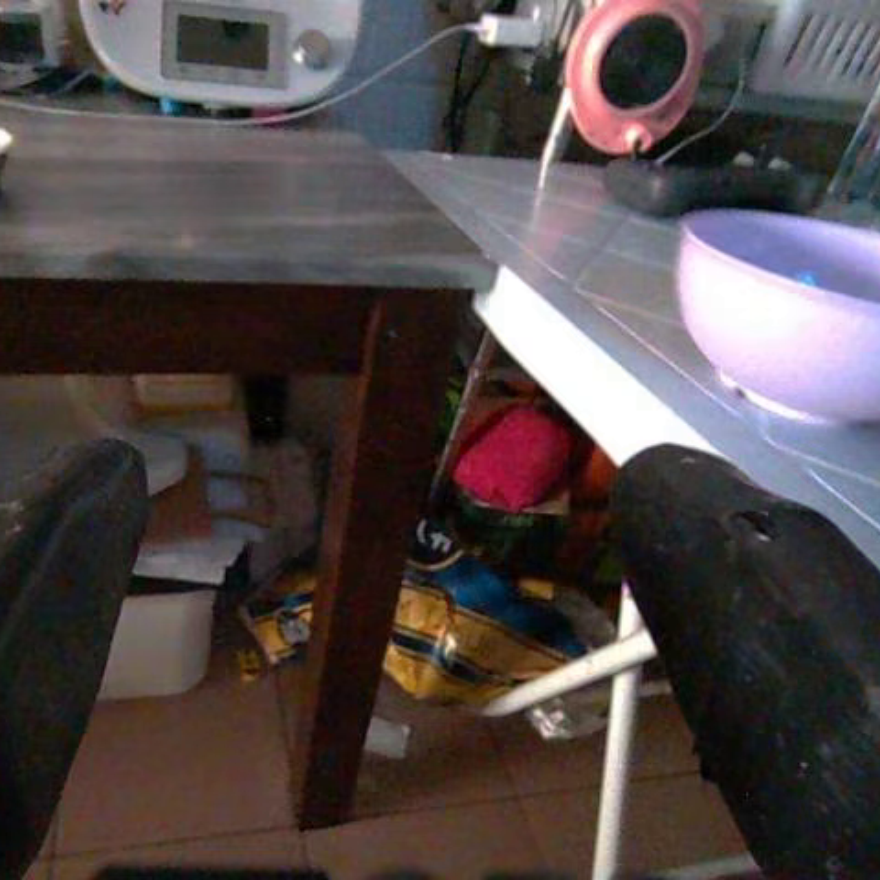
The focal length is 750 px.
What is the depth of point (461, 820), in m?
0.898
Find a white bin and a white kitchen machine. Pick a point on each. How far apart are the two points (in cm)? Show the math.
White bin: at (158, 655), depth ≈ 91.5 cm
White kitchen machine: at (228, 54), depth ≈ 73.0 cm
Difference across the image ≈ 65.2 cm
Depth difference = 91.5 − 73.0 = 18.5 cm
Straight-line distance = √(difference across the image² + depth difference²) = √(65.2² + 18.5²) = 67.8 cm
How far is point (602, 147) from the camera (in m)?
0.758
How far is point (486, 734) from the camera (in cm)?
99.8
